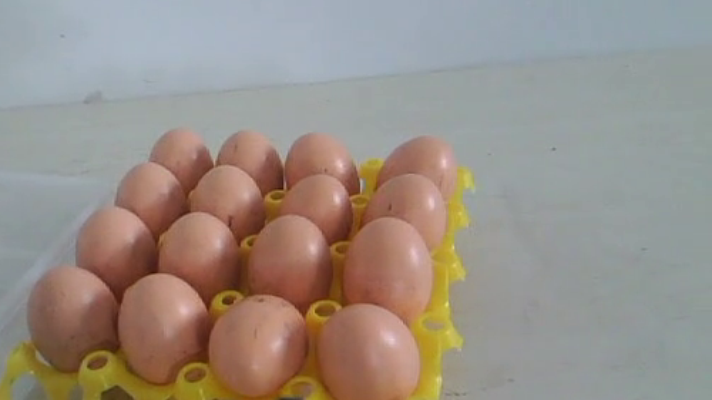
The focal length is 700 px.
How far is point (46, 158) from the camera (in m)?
0.58
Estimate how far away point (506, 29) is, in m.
0.62
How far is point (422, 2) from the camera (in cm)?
60.7
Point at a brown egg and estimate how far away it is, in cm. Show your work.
Position in the image: (71, 306)
Endpoints: (31, 337), (111, 294)
Apparent size = √((111 − 31)² + (337 − 294)²) = 91 px
Real size ≈ 4.0 cm
Depth = focal length × real size ÷ apparent size = 700 × 4.0 ÷ 91 = 30.8 cm
